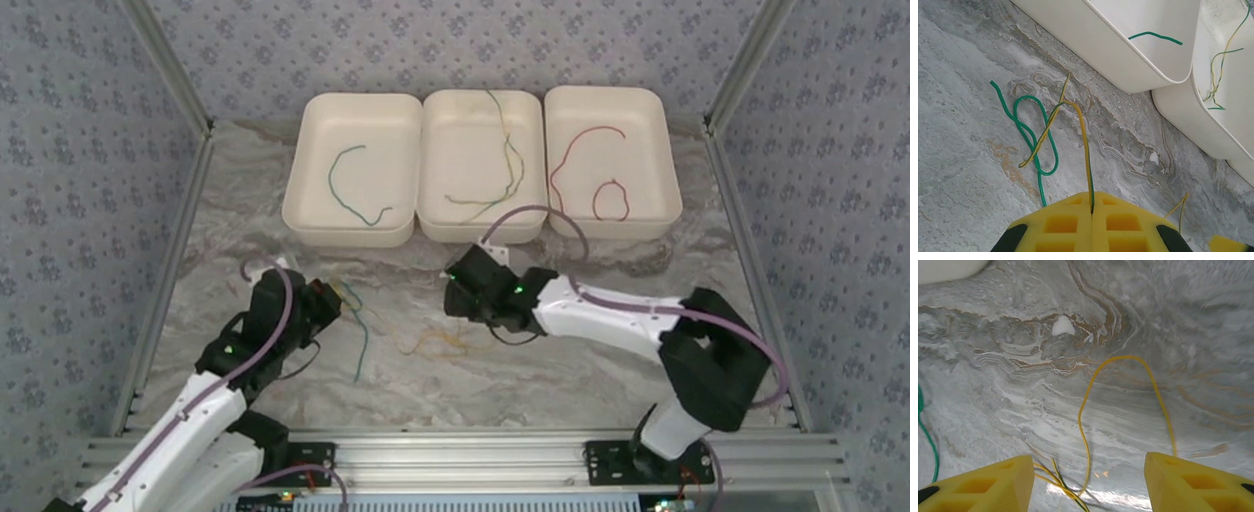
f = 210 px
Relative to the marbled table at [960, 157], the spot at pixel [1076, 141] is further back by 7 centimetres.
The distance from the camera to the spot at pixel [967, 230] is 16 centimetres.
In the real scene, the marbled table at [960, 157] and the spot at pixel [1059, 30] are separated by 15 centimetres, point to point.
